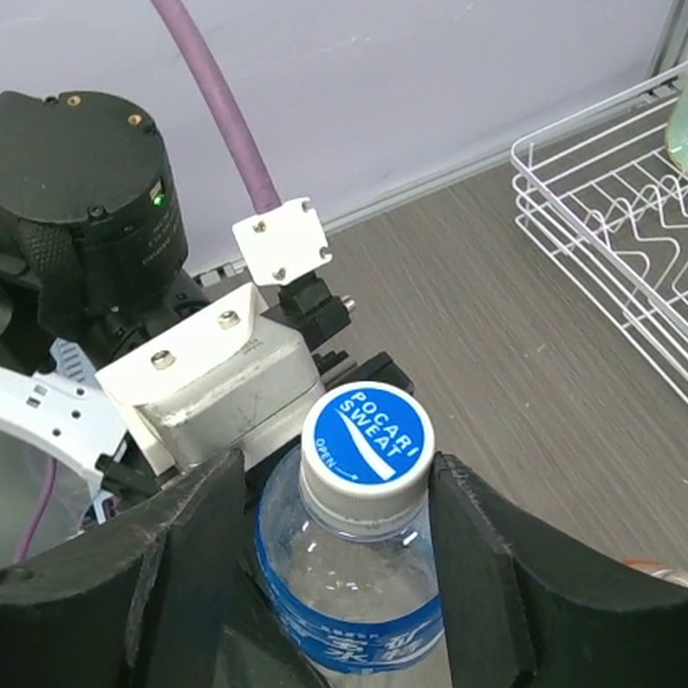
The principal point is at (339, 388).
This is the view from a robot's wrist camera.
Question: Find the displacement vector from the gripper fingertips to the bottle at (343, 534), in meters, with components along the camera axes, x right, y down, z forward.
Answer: (0.004, 0.016, -0.003)

